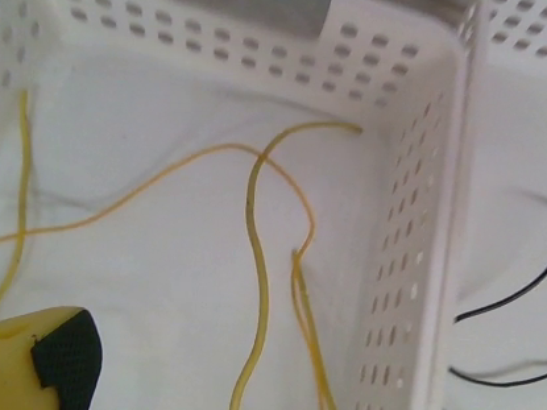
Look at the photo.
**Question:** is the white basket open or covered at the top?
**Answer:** open at the top

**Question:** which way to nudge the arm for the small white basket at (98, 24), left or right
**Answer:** Left

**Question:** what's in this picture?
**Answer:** a white plastic basket with holes in its sides holds several yellow and orange cords, with black cords outside it on the right and a yellow and black object in the bottom left corner.

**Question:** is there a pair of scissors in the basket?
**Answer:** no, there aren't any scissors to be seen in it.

